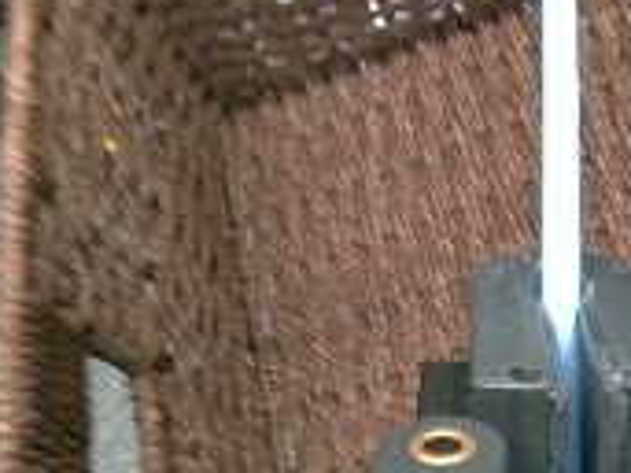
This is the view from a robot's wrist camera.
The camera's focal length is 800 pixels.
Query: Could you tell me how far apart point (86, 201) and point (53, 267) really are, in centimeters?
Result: roughly 3 cm
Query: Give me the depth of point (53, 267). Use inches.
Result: roughly 7 in
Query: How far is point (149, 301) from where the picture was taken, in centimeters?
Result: roughly 22 cm
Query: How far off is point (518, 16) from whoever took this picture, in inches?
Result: roughly 12 in
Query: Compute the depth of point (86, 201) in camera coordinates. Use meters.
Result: roughly 0.21 m
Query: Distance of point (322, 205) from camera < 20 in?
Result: yes
